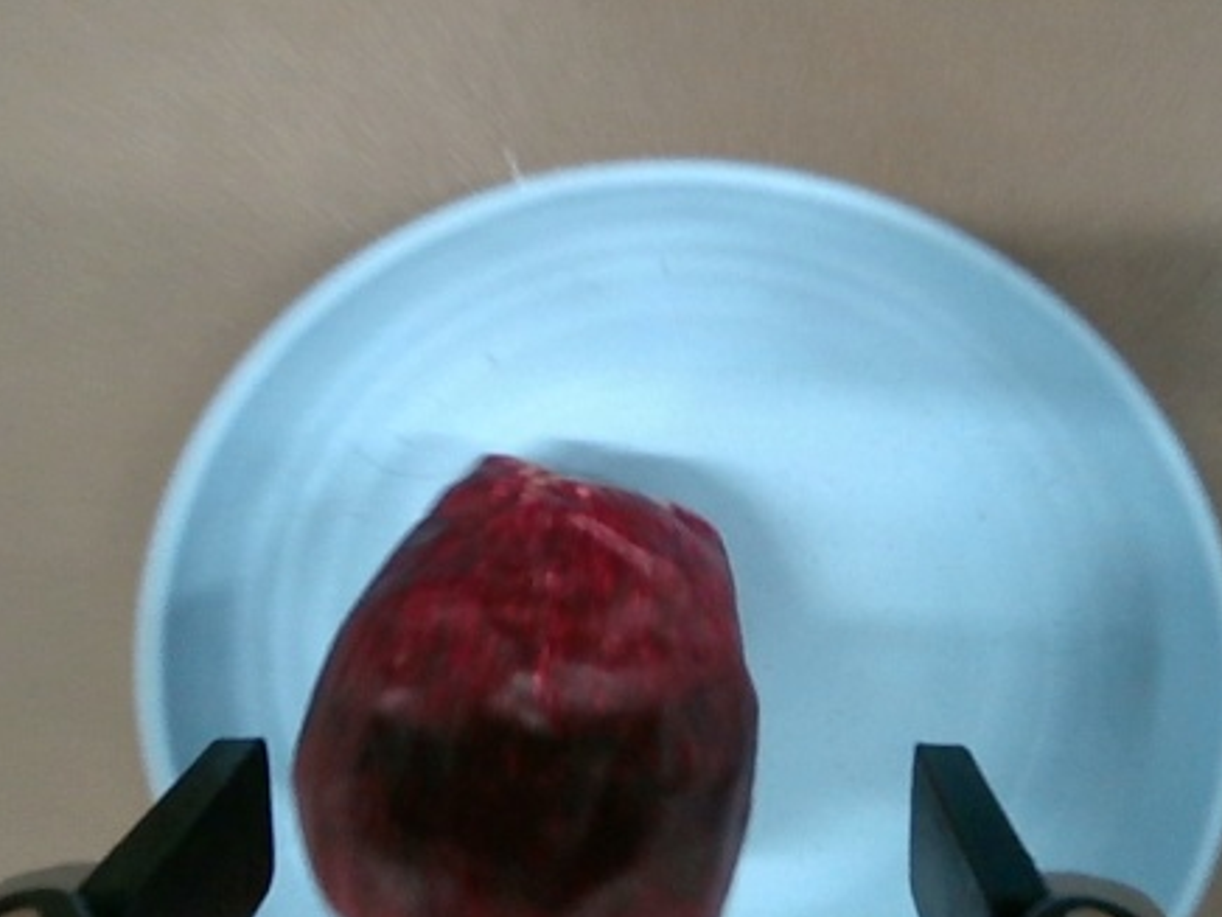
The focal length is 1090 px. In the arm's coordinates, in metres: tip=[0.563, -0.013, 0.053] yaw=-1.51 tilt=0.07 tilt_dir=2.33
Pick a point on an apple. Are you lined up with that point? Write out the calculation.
Apple: at (536, 761)
Spot straight below the gripper: (590, 807)
Gap right in the picture ≈ -0.003 m
Gap up in the picture ≈ 0.021 m
Picture right, in the arm's axes = (cos(yaw), sin(yaw)) = (cos(-1.51), sin(-1.51)) = (0.061, -0.998)
Picture up, in the arm's axes = (-sin(yaw), cos(yaw)) = (0.998, 0.061)
Move = gap right · picture right + gap up · picture up = -0.003 · (0.061, -0.998) + 0.021 · (0.998, 0.061) = (0.021, 0.004) m
Goal = tip + move = (0.563, -0.013) + (0.021, 0.004) = (0.584, -0.009) m
Length of the move = √(0.021² + 0.004²) = 0.021 m
Lined up (within 0.02 m)? 0.021 ≥ 0.02, so no
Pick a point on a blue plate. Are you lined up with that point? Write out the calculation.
Blue plate: at (1018, 469)
Spot straight below the gripper: (590, 807)
Gap right in the picture ≈ 0.075 m
Gap up in the picture ≈ 0.042 m
Picture right, in the arm's axes = (cos(yaw), sin(yaw)) = (cos(-1.51), sin(-1.51)) = (0.061, -0.998)
Picture up, in the arm's axes = (-sin(yaw), cos(yaw)) = (0.998, 0.061)
Move = gap right · picture right + gap up · picture up = 0.075 · (0.061, -0.998) + 0.042 · (0.998, 0.061) = (0.046, -0.072) m
Goal = tip + move = (0.563, -0.013) + (0.046, -0.072) = (0.609, -0.085) m
Length of the move = √(0.046² + (-0.072)²) = 0.085 m
Lined up (within 0.02 m)? 0.085 ≥ 0.02, so no
